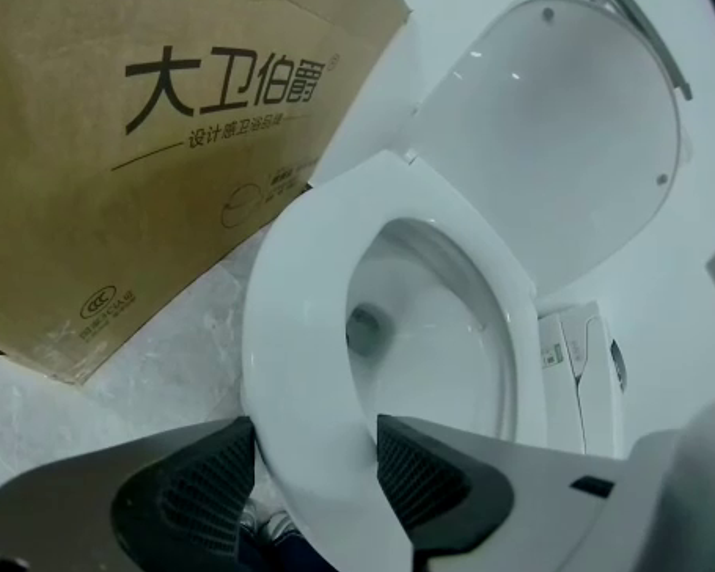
depth at the spot at [201, 374] (millimetres) ... 392
lens-to-spot at [95, 263] distance (millimetres) ... 171
distance from camera to the spot at [258, 90] (millimetres) ... 248
the spot at [255, 216] observed depth (millimetres) ... 546
lens-to-spot at [332, 117] distance (millimetres) ... 522
